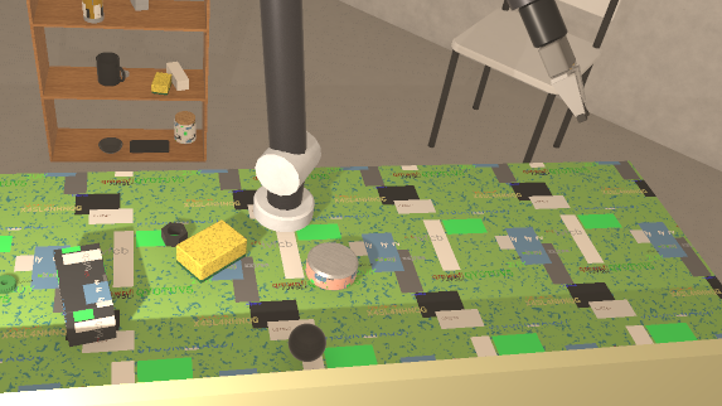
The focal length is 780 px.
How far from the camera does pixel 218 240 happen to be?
125.9 cm

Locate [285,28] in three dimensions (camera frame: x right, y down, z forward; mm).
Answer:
(-111, -255, 1138)

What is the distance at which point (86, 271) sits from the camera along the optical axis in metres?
1.116

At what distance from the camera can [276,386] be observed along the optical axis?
2.325 feet

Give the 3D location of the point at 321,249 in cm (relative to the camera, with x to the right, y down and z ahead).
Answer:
(-6.5, 7.7, 128.7)

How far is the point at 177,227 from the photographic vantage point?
1300mm

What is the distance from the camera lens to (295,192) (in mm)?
1327

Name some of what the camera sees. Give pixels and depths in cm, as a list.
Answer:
- sponge (211, 251): 123.7 cm
- ball (306, 342): 111.3 cm
- can (332, 266): 126.0 cm

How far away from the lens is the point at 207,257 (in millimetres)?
1225

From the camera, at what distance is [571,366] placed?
78.4 centimetres

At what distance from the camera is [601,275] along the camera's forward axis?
1396mm

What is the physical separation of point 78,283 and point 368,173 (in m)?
0.621
